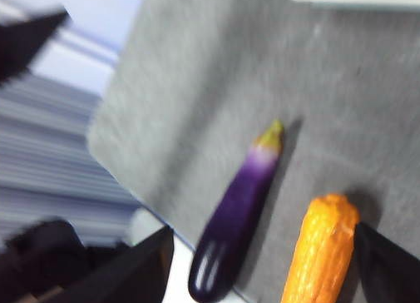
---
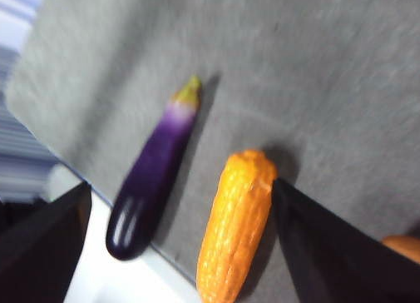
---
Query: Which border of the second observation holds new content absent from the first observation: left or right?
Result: right
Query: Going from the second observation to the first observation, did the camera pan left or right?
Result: left
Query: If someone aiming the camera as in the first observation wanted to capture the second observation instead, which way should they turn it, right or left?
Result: right
